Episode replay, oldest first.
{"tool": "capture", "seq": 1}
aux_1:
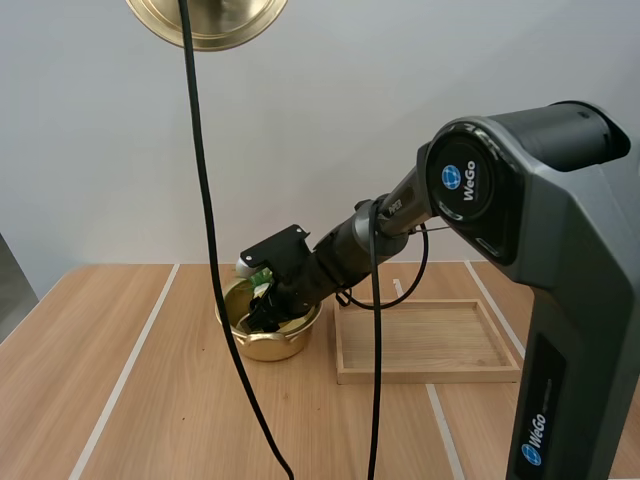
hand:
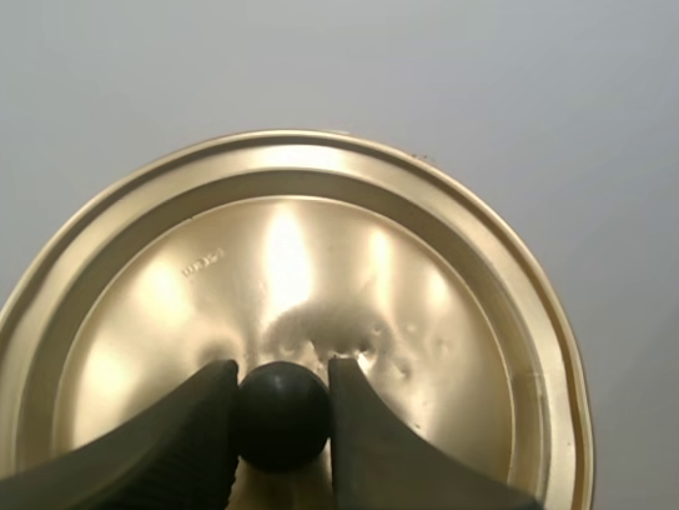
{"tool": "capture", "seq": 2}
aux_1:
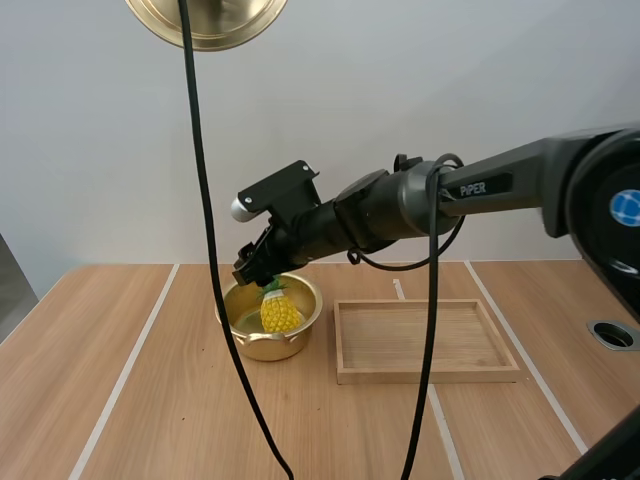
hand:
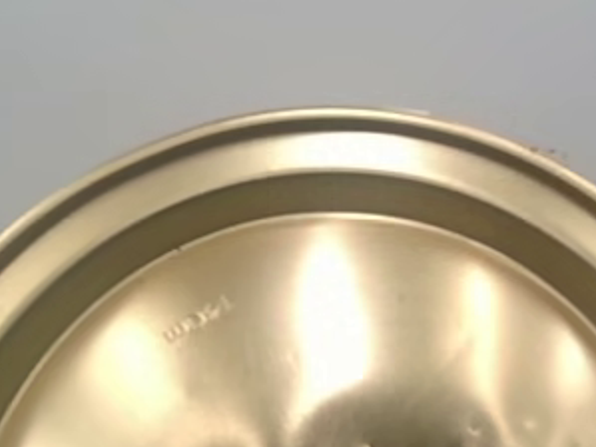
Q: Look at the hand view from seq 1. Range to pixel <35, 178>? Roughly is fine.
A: 13 inches.
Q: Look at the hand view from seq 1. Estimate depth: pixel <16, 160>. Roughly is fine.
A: 13 inches.
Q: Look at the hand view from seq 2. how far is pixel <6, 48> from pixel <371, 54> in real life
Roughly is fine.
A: 7 inches.
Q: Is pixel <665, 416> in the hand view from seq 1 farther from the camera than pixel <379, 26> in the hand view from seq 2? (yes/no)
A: Yes.
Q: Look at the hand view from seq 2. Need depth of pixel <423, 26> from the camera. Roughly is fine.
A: 15 inches.
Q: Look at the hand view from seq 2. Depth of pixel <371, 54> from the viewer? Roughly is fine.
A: 15 inches.
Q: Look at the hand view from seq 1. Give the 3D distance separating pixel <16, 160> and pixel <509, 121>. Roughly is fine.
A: 14 inches.
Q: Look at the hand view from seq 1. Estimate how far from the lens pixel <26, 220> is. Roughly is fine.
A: 13 inches.
